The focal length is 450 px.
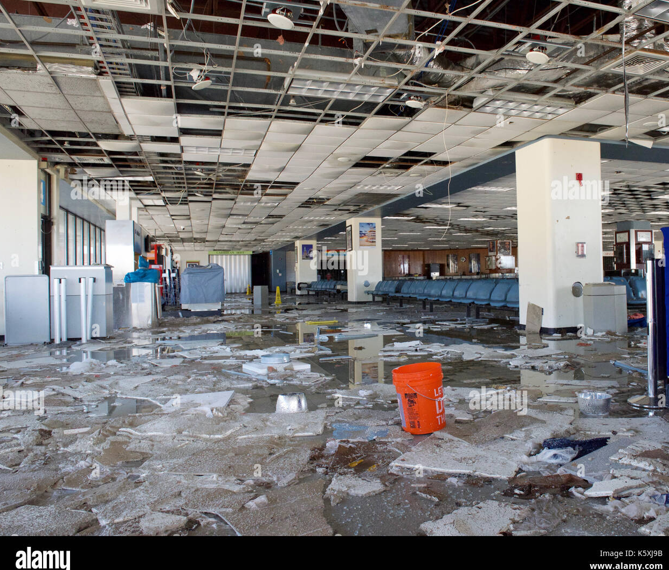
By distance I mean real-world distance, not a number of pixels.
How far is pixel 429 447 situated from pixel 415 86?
5611 mm

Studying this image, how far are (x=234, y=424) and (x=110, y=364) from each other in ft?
10.5

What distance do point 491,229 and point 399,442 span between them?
2364 centimetres

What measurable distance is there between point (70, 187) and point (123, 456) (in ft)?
37.8

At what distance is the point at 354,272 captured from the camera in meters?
18.6

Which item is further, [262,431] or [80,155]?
[80,155]

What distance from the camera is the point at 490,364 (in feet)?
16.7

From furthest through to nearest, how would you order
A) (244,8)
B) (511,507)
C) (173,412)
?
(244,8) > (173,412) > (511,507)

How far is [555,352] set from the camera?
233 inches

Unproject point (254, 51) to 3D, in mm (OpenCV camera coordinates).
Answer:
(-982, -2886, 5557)

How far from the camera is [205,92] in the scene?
22.6 ft

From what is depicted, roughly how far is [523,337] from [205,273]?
31.0ft

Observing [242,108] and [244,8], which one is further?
[242,108]

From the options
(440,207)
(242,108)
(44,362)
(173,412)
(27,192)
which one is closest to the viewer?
(173,412)

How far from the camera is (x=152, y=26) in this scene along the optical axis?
16.8 feet

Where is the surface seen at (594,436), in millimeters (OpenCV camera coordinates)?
(1538, 892, 2628)

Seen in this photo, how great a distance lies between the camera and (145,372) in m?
5.00

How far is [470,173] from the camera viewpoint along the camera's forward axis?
11330 millimetres

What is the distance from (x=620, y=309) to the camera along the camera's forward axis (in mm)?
7848

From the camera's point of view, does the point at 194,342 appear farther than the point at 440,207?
No

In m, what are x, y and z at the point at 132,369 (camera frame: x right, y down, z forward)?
(-2.29, 0.97, 5.13)

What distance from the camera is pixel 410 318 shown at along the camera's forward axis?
11197 mm

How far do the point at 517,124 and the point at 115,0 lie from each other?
649cm
